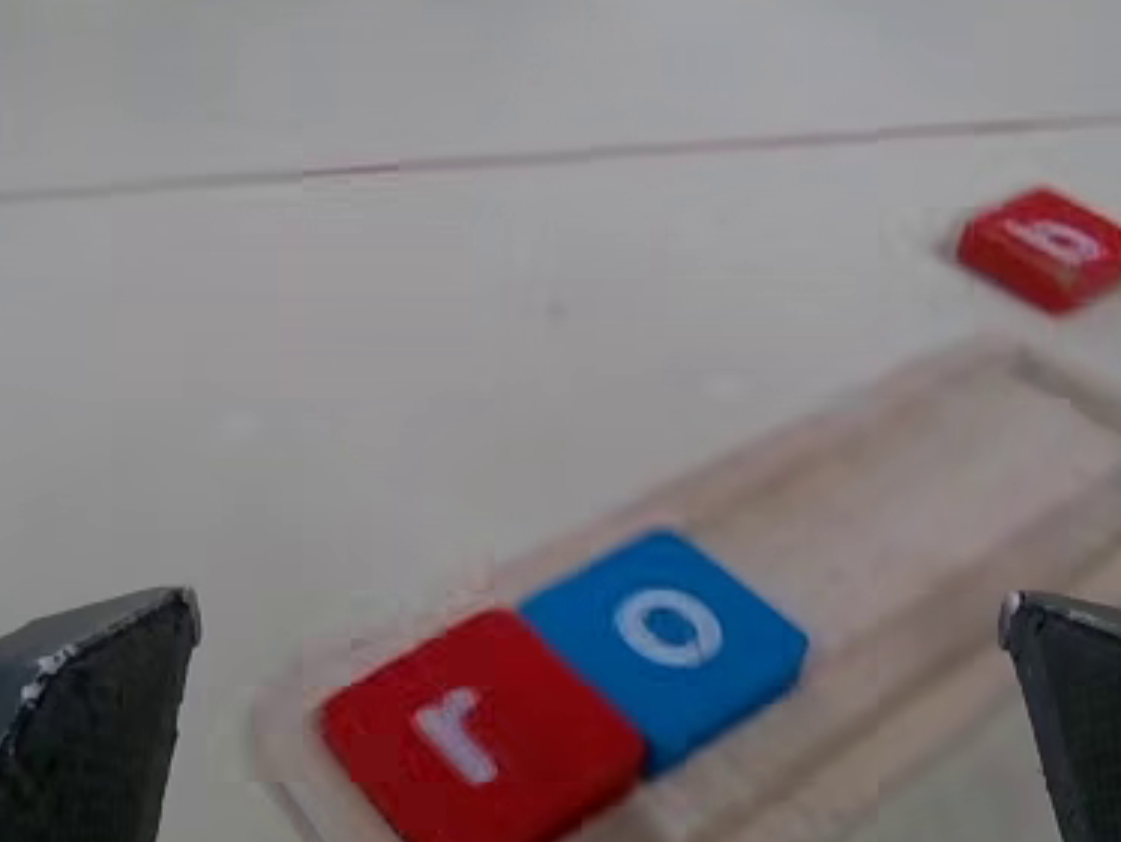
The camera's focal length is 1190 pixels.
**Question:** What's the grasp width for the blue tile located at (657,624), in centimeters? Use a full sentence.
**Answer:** The physical width of the blue tile located at (657,624) comes out to 3.0 cm.

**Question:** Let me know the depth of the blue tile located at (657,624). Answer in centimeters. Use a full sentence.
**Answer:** From the lens, the blue tile located at (657,624) is about 16.2 cm away.

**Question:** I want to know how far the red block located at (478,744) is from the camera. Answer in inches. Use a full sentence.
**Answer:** Relative to the camera, the red block located at (478,744) sits at a depth of 5.7 in.

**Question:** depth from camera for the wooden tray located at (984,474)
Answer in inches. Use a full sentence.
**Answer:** From the viewpoint of this photo, the wooden tray located at (984,474) is 8.2 in away.

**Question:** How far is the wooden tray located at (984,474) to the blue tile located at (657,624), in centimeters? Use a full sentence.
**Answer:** distance from the wooden tray located at (984,474) to the blue tile located at (657,624) is roughly 8.2 cm

